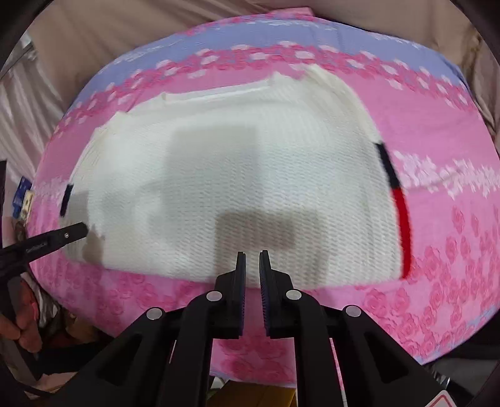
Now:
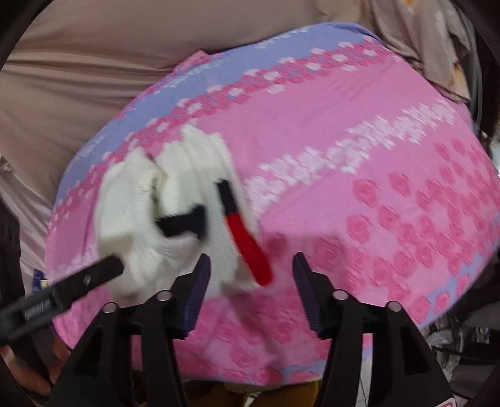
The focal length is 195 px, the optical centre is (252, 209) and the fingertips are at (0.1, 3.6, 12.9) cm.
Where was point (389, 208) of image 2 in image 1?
[467, 241]
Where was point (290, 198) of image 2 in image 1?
[418, 198]
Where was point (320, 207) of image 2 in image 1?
[434, 218]
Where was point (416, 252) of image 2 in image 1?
[471, 284]
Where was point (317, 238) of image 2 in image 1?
[428, 246]
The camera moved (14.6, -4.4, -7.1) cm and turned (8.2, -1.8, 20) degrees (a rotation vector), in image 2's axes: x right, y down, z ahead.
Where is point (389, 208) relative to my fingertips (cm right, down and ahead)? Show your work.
In image 1: (467, 241)
Lens distortion: too large to triangulate
Estimated depth ≈ 20.4 cm
Right of the camera ≈ 17.6 cm
Down from the camera ≈ -0.2 cm
From the fingertips = (right, down, depth) - fingertips = (17.6, -0.2, 20.4) - (0.1, 3.6, 12.9) = (17.5, -3.8, 7.5) cm
Would the fingertips close on that exact spot? no
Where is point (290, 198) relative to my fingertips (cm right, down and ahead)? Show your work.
In image 1: (418, 198)
Lens distortion: too large to triangulate
Estimated depth ≈ 23.6 cm
Right of the camera = (x - centre x) * depth / focal length = (290 - 252) * 23.6 / 195 = 4.6 cm
Down from the camera = (y - centre y) * depth / focal length = (198 - 209) * 23.6 / 195 = -1.3 cm
From the fingertips = (right, down, depth) - fingertips = (4.6, -1.3, 23.6) - (0.1, 3.6, 12.9) = (4.5, -4.9, 10.7) cm
Would the fingertips close on that exact spot? no
